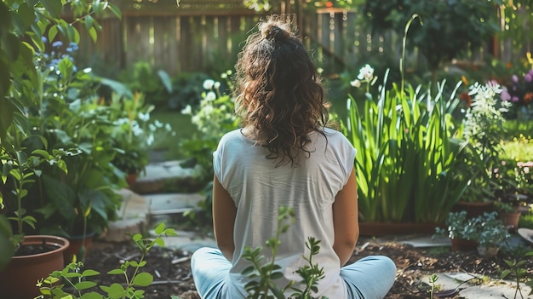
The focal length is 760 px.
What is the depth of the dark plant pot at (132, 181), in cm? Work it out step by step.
Opposite edges: (134, 173), (129, 188)
True size: about 12.1 cm
Size in pixels = sqrt((134 - 129)^2 + (188 - 173)^2) = 16 px
Distance = focal length * true size / size in pixels = 760 * 12.1 / 16 = 574.8 cm
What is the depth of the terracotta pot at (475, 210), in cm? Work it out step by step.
Opposite edges: (451, 209), (493, 210)
True size: about 22.2 cm
Size in pixels = sqrt((493 - 451)^2 + (210 - 209)^2) = 42 px
Distance = focal length * true size / size in pixels = 760 * 22.2 / 42 = 401.7 cm
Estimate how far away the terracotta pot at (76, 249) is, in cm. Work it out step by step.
Opposite edges: (93, 233), (65, 265)
True size: about 22.1 cm
Size in pixels = sqrt((93 - 65)^2 + (265 - 233)^2) = 43 px
Distance = focal length * true size / size in pixels = 760 * 22.1 / 43 = 390.6 cm
